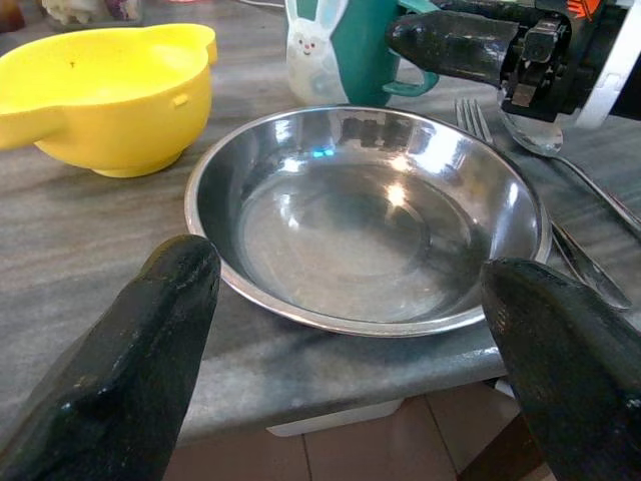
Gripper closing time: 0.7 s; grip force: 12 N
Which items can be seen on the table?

A metal bowl, a yellow bowl, a green mug, a fork and a spoon are among the items in view.

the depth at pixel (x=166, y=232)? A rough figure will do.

It's about 20 cm away.

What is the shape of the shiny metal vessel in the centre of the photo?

It is round and shallow, with sloping sides and a flat bottom.

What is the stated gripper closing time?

0.7 s

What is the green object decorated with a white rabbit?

A mug with a handle.

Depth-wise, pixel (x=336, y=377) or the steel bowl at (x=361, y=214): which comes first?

I'd say pixel (x=336, y=377).

